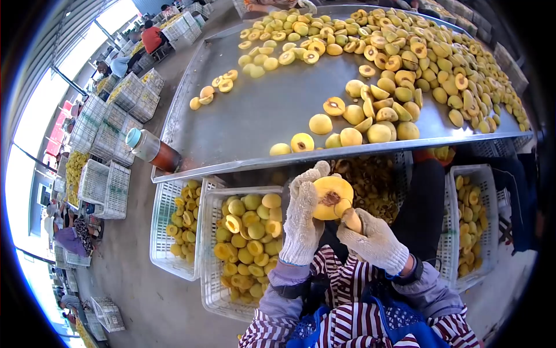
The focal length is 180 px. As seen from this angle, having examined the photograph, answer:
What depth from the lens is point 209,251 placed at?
0.653 m

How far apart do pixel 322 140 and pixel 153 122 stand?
1.947 metres

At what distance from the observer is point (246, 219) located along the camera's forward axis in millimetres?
661

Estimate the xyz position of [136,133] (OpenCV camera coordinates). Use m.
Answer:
(-0.457, -0.123, 0.438)

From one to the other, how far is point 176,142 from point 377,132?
0.779 metres

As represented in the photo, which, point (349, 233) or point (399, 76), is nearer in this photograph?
point (349, 233)

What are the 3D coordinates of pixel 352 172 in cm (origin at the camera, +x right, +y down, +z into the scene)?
(32.7, 0.4, 73.2)

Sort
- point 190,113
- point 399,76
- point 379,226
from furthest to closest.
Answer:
point 190,113 > point 399,76 > point 379,226

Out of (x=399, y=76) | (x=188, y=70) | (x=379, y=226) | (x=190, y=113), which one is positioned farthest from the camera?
(x=188, y=70)

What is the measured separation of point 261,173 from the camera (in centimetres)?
102.6

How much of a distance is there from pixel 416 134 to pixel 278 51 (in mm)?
696

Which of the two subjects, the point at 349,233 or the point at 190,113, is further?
the point at 190,113

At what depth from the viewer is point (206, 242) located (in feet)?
2.133

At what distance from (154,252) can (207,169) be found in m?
0.638

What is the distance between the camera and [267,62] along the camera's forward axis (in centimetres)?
66.6

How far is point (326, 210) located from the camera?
0.272m

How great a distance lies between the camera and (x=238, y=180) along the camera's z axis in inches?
35.28

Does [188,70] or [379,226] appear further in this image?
[188,70]

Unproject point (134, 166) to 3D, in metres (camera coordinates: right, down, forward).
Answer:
(-1.523, -0.047, 1.443)

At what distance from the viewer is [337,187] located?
264mm

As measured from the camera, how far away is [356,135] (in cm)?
43.4

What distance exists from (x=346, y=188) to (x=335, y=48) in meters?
0.662

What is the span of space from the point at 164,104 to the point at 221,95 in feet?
4.826
